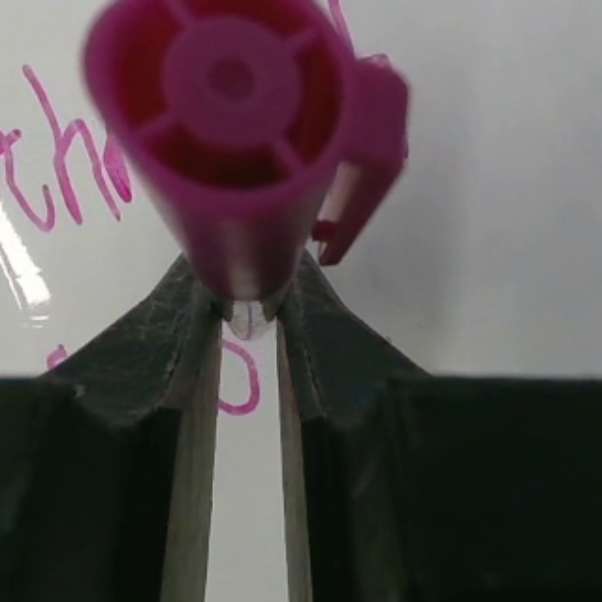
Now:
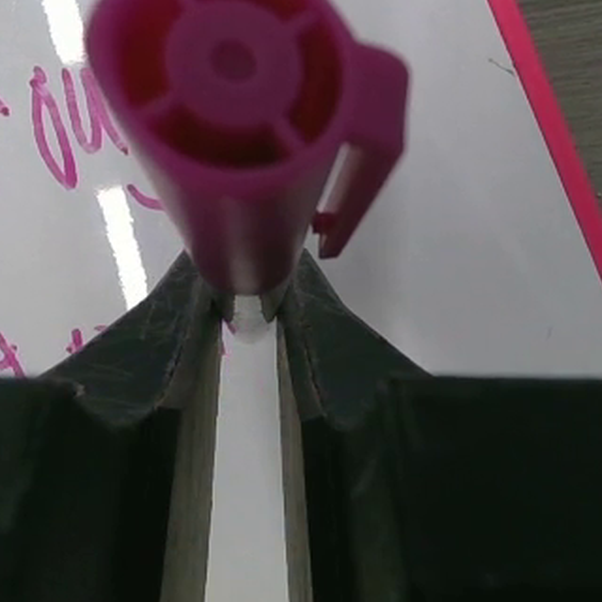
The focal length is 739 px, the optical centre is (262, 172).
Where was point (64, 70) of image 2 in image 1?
hidden
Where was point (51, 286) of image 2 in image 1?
hidden
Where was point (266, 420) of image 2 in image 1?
hidden
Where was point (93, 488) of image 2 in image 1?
on the gripper
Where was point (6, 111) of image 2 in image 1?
hidden
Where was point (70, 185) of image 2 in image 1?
hidden
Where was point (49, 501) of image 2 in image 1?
on the gripper
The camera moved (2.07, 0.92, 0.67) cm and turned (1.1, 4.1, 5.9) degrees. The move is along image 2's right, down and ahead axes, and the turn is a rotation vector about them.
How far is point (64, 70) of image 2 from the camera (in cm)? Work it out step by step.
Match in image 1: hidden, so can't triangulate
Depth by eye ≈ 18.3 cm
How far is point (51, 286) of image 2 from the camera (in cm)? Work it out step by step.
Match in image 1: hidden, so can't triangulate
Depth by eye ≈ 19.5 cm
